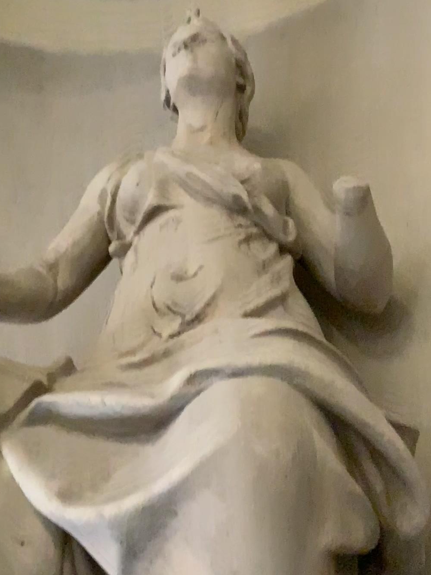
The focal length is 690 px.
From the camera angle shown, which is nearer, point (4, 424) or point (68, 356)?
point (4, 424)

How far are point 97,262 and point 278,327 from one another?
102 cm

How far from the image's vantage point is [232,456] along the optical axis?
108 centimetres

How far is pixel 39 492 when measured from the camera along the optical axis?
3.91ft

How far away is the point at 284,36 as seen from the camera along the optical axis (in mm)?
3475

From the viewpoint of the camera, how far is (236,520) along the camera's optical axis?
1060 millimetres

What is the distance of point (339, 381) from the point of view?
52.4 inches

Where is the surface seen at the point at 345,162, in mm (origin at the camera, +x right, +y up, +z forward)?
(553, 529, 2940)

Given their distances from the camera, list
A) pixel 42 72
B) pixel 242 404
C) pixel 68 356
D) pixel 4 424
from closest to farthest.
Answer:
pixel 242 404
pixel 4 424
pixel 68 356
pixel 42 72

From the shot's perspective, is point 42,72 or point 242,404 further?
point 42,72

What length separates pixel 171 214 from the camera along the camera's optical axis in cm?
220

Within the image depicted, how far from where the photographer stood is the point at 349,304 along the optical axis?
94.7 inches

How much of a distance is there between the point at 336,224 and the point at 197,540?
1252mm

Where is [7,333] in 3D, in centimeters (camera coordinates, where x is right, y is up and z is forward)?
(-71, -16, 233)

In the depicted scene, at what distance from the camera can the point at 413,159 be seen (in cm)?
271

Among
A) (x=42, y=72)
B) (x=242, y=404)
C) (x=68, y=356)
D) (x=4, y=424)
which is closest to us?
(x=242, y=404)

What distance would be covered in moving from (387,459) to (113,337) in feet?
3.03

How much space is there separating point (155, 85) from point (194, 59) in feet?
3.60

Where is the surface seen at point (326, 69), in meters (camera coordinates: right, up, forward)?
(0.52, 1.02, 3.23)

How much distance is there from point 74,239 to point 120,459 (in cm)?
121

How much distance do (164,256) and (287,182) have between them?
1.96ft

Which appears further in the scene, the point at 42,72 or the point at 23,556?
the point at 42,72

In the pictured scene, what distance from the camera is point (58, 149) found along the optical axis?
3.34m
